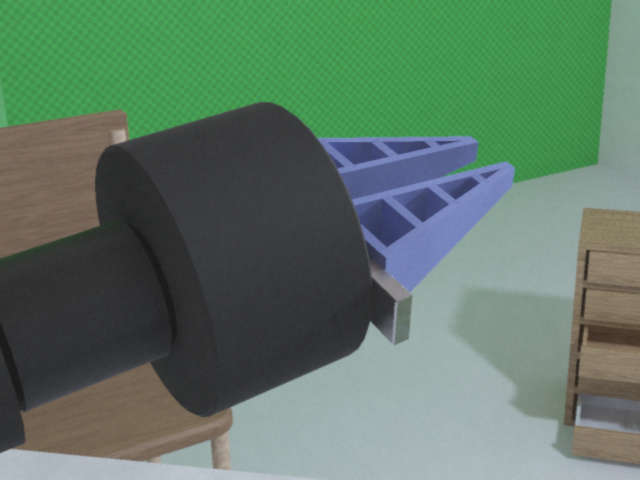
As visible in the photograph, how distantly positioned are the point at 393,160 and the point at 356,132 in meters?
3.054

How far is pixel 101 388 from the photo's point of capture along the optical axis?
1577 millimetres

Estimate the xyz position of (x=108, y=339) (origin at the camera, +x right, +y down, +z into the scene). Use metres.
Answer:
(-0.056, 0.026, 0.259)

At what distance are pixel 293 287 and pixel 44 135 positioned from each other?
1.433 metres

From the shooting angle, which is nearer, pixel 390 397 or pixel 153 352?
pixel 153 352

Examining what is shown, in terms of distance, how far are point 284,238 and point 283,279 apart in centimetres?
1.1

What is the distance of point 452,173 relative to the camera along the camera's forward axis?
11.873 ft

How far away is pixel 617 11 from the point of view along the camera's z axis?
145.64 inches

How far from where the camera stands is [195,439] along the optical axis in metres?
1.465

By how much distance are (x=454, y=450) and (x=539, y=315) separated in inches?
28.14

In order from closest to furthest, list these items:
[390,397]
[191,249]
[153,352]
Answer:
[191,249]
[153,352]
[390,397]

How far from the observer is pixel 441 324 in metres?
2.725

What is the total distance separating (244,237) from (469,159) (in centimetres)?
11.8

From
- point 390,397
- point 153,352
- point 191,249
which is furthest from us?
point 390,397

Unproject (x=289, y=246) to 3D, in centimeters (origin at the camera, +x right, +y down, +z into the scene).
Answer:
(-0.8, 0.2, 25.8)

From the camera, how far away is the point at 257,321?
256 millimetres

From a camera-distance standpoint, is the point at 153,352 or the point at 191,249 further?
the point at 153,352

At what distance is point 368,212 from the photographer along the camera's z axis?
0.992ft

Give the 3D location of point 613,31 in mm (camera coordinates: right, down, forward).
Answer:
(1124, -799, 3738)

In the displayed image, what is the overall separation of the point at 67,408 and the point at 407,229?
1326 mm

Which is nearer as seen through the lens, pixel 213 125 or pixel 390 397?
pixel 213 125

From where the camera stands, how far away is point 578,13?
365.4cm

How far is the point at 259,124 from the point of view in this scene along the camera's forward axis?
0.904ft
